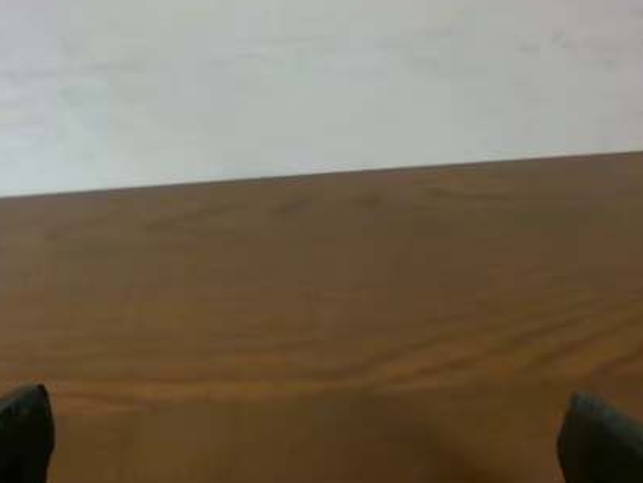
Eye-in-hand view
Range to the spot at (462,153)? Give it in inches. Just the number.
25
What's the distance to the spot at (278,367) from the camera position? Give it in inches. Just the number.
14
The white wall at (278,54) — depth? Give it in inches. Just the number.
22
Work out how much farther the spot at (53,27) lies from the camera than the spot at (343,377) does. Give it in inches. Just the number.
7
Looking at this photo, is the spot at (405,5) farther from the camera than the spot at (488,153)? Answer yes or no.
no
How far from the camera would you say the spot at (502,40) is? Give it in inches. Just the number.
22
